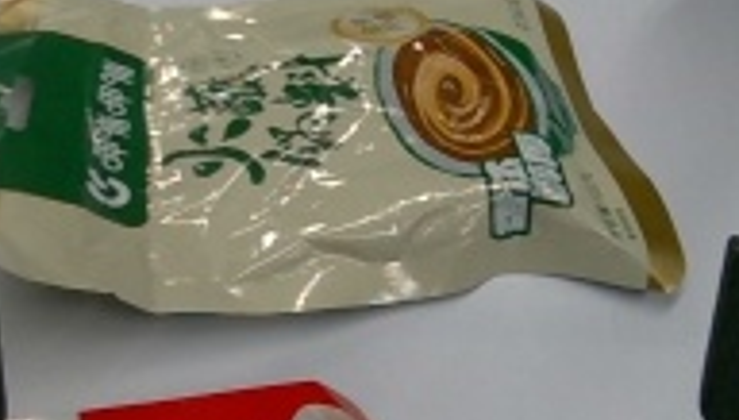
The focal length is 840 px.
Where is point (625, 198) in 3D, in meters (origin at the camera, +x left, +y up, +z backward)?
(-0.064, 0.003, -0.222)

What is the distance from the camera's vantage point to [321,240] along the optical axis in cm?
20.5

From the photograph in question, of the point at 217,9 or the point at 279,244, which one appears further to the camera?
the point at 217,9

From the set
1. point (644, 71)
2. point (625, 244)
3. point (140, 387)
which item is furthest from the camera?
point (644, 71)

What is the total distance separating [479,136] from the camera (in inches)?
8.80

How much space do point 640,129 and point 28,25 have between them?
0.602 feet

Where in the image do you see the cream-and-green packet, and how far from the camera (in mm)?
[313, 148], 224 mm

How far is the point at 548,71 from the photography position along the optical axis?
257 mm

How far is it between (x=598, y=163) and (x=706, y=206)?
33mm

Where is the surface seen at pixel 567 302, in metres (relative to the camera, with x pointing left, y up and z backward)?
(-0.048, -0.023, -0.213)

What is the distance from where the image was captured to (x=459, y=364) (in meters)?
0.199

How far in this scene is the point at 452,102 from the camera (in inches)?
9.22

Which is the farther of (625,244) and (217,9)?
(217,9)

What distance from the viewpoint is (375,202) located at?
0.688ft

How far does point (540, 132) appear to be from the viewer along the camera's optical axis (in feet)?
0.739

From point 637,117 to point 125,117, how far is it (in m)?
0.150

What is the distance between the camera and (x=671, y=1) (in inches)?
11.72

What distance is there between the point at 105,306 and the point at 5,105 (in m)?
0.062
